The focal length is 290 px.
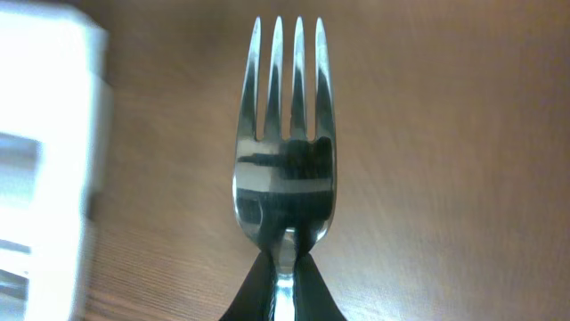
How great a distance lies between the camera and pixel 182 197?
0.20 metres

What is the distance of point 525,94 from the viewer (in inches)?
6.77

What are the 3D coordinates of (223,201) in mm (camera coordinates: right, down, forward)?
(-40, 29, 196)

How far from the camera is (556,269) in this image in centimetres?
17.6

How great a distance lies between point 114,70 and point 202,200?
0.11 metres

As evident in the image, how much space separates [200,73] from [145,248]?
12.9cm

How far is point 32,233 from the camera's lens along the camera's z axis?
213 mm

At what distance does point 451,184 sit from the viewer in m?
0.18

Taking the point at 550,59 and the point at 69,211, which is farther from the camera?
the point at 69,211

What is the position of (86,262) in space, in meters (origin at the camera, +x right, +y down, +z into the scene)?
(-0.144, 0.076, 0.210)

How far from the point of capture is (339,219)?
0.618ft

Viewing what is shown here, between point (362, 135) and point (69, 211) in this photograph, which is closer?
point (362, 135)

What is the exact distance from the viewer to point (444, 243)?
18.2 cm

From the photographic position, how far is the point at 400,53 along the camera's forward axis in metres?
0.18

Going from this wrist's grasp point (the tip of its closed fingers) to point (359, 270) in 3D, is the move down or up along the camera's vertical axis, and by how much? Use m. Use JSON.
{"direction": "down", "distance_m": 0.038}

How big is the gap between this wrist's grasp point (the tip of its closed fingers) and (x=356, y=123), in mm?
116

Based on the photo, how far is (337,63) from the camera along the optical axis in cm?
18.3

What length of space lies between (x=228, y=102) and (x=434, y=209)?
14.9cm

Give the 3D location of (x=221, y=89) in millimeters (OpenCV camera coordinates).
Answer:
(-41, -46, 192)

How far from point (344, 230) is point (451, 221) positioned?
0.219 feet

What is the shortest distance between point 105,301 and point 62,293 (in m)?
0.03

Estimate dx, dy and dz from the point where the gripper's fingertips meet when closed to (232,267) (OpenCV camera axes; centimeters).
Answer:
(-3.4, 3.9, 10.4)

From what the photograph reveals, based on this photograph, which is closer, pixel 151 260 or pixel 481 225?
pixel 481 225

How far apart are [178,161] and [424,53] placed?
173 millimetres

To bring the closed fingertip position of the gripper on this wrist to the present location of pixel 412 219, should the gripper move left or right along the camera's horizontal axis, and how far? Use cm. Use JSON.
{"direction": "right", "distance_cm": 8.3}
